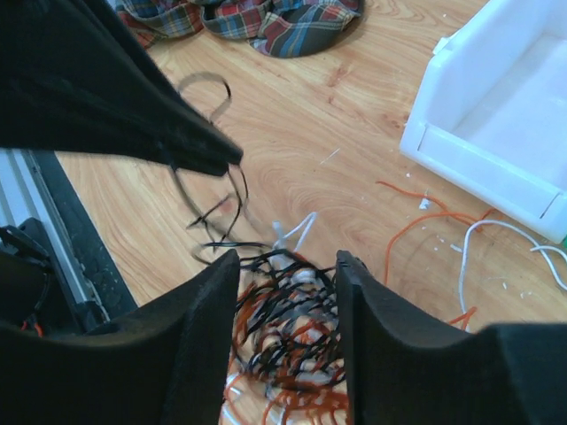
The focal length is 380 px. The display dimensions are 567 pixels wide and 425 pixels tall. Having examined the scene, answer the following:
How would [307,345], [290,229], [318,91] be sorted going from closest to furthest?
1. [307,345]
2. [290,229]
3. [318,91]

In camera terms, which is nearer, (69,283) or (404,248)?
(404,248)

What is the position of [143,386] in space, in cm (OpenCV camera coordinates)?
(-2.3, 2.9, 6.4)

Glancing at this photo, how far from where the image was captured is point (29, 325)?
0.363 meters

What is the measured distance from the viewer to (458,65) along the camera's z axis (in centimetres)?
24.4

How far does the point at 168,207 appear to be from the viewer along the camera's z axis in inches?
14.95

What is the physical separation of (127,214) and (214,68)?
0.655 feet

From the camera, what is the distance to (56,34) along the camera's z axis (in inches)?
3.18

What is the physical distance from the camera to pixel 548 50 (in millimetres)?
295

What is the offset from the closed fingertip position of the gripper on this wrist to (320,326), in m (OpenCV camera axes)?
(0.024, 0.061, 0.116)

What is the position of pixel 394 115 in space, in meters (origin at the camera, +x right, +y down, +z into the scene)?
(0.098, -0.085, 0.328)

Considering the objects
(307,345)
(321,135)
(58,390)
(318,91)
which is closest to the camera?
(58,390)

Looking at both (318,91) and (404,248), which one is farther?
(318,91)

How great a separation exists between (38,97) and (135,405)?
6.8 cm

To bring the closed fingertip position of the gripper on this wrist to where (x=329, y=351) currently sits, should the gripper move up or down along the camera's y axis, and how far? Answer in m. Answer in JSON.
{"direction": "down", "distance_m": 0.075}

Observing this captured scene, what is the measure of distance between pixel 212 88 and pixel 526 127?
0.322m

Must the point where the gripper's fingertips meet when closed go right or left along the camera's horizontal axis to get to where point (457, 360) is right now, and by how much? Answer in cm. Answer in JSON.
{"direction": "right", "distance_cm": 1.8}

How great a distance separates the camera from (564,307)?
0.712 ft

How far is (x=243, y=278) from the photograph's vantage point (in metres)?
0.310

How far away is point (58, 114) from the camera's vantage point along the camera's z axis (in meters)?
0.090

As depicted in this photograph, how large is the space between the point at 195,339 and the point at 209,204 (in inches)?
10.78

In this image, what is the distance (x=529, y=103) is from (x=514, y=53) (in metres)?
0.043

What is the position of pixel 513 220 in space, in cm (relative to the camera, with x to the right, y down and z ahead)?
(15.7, 0.6, 25.1)

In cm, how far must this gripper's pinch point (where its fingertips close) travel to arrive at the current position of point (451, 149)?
15.9

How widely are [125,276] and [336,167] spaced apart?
21.8 centimetres

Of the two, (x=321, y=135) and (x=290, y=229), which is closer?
(x=290, y=229)

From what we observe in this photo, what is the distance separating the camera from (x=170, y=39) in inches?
20.61
